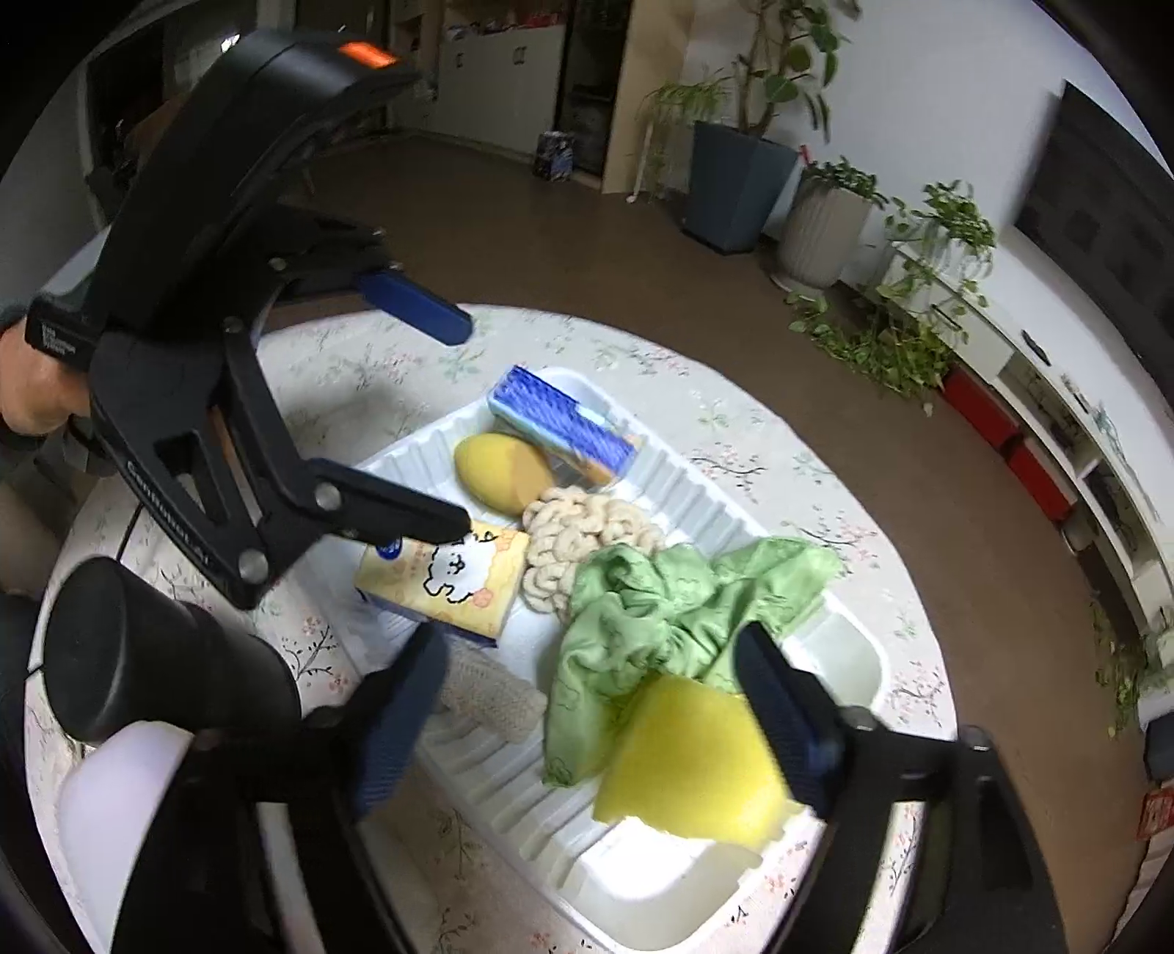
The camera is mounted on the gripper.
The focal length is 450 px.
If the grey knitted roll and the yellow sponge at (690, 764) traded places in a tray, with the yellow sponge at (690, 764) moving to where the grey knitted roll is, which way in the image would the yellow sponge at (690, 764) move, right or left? left
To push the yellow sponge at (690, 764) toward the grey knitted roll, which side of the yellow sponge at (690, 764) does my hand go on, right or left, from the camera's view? right
